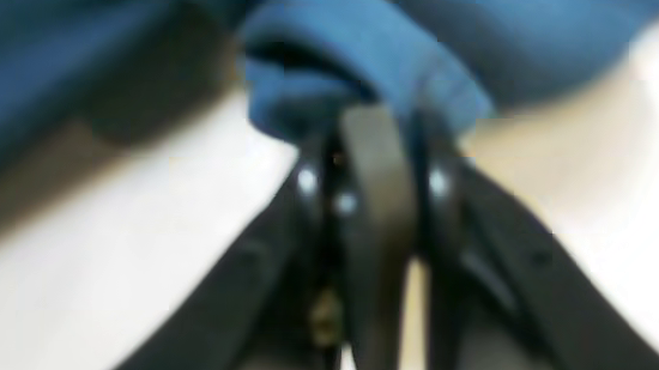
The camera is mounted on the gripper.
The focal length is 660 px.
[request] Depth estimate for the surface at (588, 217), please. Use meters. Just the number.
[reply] 0.182
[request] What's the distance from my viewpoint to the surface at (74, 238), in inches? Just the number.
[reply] 7.4
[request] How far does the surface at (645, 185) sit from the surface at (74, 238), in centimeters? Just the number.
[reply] 16.2
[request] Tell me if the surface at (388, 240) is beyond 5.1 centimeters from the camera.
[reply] yes
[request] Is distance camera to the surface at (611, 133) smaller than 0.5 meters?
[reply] yes
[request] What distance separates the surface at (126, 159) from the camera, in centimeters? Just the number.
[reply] 19.2
